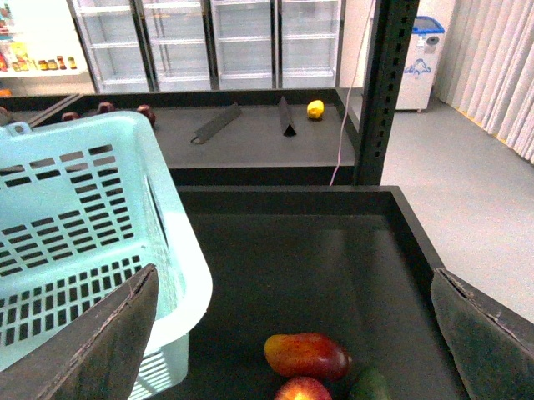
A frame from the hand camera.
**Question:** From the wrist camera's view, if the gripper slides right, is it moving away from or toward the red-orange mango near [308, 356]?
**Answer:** toward

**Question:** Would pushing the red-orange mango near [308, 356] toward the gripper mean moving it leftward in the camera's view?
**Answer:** yes

